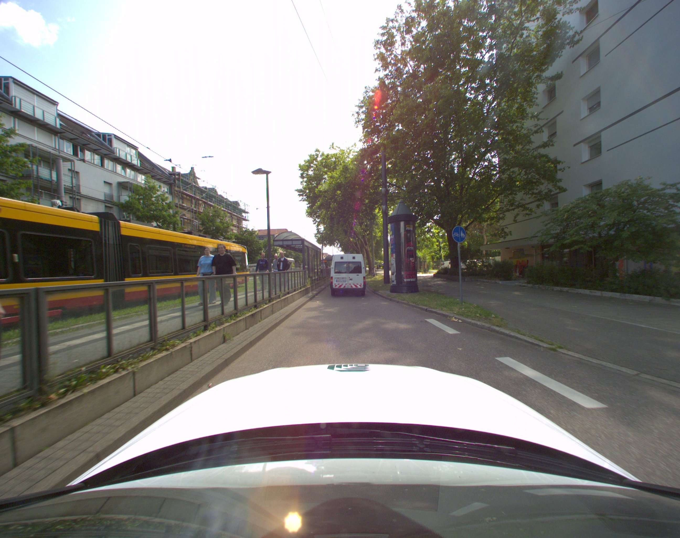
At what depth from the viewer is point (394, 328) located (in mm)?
6432

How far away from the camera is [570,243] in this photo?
409 inches

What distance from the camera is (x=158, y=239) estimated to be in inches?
440

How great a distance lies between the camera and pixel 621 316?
6.38 m

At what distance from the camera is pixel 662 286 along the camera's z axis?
25.0ft

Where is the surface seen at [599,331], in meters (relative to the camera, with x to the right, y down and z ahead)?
(5.33, 1.31, 5.33)

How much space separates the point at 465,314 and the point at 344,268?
9.24 meters

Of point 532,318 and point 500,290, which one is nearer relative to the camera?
point 532,318

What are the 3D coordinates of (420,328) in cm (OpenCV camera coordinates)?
(187, 147, 625)

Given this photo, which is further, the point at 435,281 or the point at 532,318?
the point at 435,281

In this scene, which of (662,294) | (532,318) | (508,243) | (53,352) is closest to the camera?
(53,352)

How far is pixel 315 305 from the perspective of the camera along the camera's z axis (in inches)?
416

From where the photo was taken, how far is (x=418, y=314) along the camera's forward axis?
320 inches

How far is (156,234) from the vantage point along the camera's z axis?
36.3 ft

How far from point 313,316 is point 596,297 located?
10.3 metres

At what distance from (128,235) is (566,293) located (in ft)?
57.9

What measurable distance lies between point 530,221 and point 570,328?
19974 millimetres

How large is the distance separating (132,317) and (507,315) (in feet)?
36.8

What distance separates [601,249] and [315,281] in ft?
48.1

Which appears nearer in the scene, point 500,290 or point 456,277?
point 500,290

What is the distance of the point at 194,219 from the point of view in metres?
46.1

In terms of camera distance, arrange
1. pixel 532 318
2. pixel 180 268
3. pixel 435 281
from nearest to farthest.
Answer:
pixel 532 318 < pixel 180 268 < pixel 435 281

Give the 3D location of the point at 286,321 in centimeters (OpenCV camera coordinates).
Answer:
(-170, 156, 747)
